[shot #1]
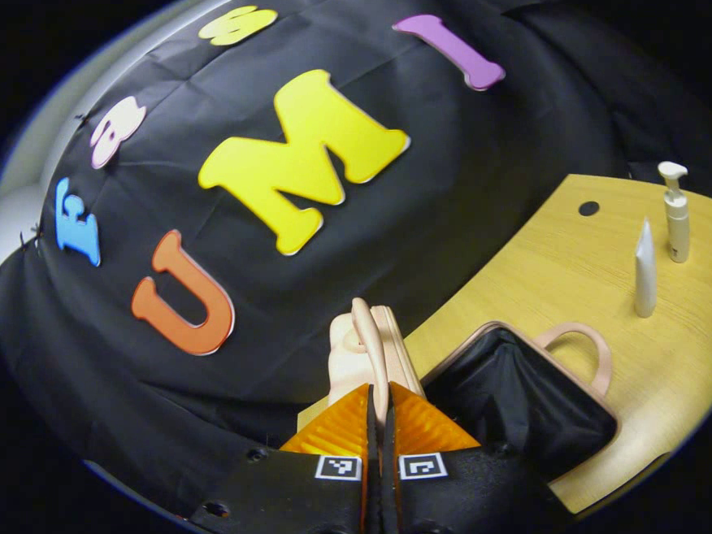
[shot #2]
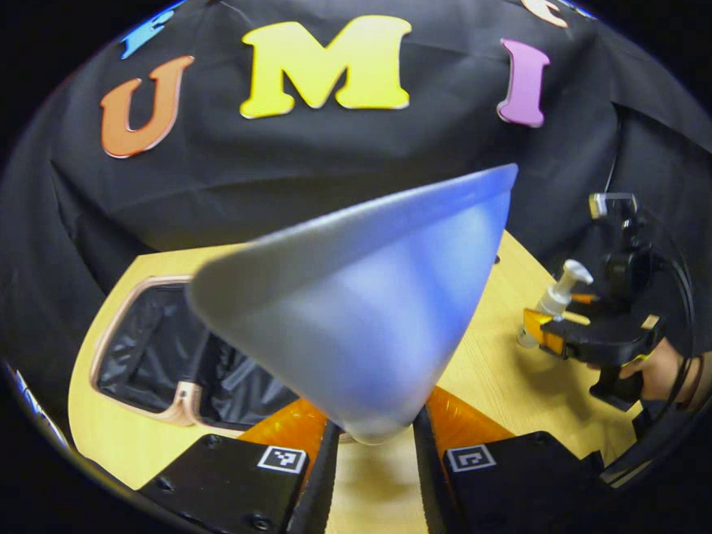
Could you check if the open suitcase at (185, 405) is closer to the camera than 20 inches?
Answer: Yes
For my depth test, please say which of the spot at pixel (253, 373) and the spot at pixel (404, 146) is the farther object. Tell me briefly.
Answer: The farther one is the spot at pixel (404, 146).
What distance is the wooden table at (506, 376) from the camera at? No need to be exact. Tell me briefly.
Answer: Around 12 inches.
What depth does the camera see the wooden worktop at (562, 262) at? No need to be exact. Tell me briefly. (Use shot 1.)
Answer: Maybe 15 inches.
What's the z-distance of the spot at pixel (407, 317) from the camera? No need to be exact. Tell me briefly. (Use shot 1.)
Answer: It's roughly 23 inches from the lens.
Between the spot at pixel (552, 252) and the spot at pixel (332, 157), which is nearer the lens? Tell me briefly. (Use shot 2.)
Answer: The spot at pixel (332, 157), it seems.
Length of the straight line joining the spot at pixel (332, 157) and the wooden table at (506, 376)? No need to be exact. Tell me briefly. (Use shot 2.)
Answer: My estimate is 22 inches.
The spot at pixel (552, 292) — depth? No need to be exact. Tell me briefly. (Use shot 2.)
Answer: Looks like 12 inches.
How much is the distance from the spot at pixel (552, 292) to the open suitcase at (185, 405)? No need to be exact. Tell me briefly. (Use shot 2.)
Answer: Estimated: 21 inches.
